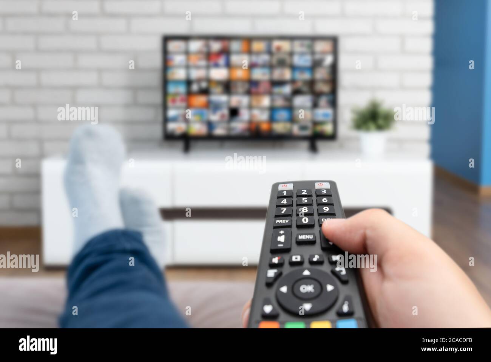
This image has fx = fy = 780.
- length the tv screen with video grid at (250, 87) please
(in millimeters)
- 772 millimeters.
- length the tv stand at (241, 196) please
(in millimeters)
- 1610 millimeters.
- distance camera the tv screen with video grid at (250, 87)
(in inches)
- 137.8 inches.
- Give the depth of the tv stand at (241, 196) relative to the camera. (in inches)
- 127.7 inches.
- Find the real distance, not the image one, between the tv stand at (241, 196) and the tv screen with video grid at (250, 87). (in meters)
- 0.545 meters.
